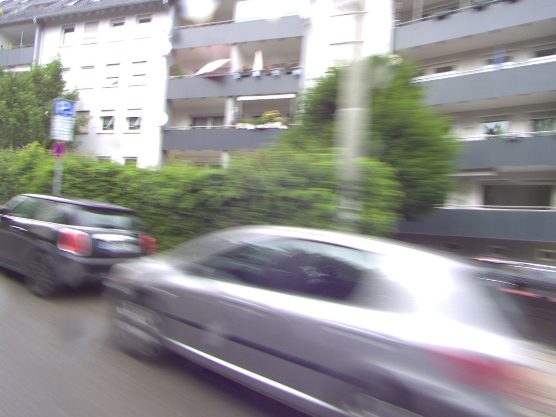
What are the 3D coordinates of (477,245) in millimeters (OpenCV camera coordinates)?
(8742, 1562, 15114)

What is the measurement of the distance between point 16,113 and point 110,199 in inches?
507

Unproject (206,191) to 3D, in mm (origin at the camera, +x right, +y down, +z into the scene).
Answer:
(-1842, -410, 9080)

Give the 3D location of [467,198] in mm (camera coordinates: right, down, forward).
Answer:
(8475, -431, 15537)

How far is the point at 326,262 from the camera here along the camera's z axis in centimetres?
271

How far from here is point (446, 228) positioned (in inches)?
574

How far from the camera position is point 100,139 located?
2165 centimetres

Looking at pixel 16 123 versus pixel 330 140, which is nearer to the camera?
pixel 330 140

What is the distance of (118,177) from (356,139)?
7.51 m

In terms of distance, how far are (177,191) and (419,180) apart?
21.2ft

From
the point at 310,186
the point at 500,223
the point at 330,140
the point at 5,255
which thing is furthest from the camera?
the point at 500,223

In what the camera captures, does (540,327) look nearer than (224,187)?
Yes

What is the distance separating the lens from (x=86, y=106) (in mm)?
22207

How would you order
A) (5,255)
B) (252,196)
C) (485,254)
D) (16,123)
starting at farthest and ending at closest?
1. (16,123)
2. (485,254)
3. (252,196)
4. (5,255)

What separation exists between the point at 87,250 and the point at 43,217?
1177mm

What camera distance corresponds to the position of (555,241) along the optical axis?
41.2ft

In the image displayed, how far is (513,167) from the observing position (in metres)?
13.9

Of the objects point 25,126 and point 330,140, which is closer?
point 330,140

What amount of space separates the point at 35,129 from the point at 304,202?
56.6ft

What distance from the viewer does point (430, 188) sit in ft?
29.3

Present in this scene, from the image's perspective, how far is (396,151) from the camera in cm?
921

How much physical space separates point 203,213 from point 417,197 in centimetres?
569

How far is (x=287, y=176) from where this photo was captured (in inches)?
299
